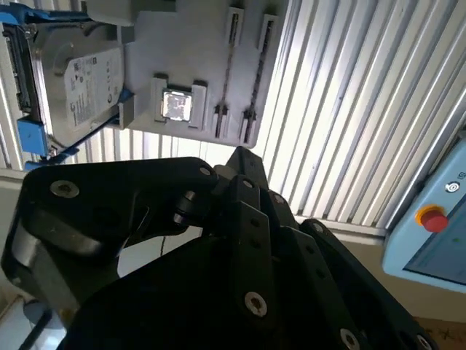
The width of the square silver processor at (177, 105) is 3 cm.
